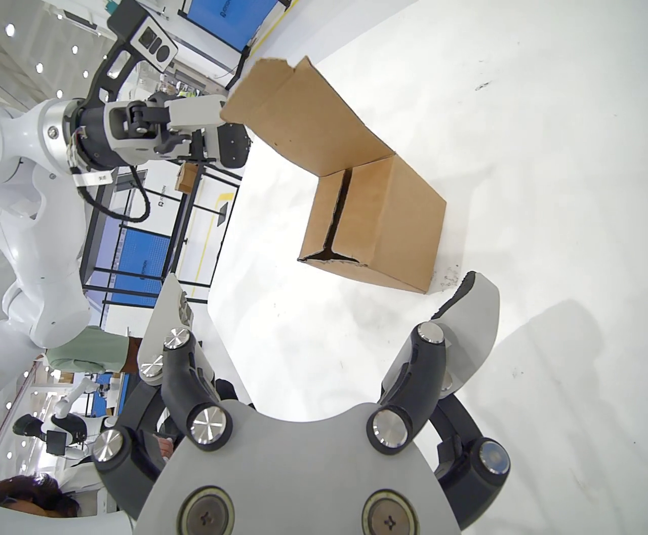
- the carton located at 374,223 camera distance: 156 millimeters
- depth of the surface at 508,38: 178 millimeters
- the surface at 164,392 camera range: 71 millimeters
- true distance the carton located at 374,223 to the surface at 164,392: 135 millimeters
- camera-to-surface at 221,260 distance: 668 millimeters
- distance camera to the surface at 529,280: 146 millimeters
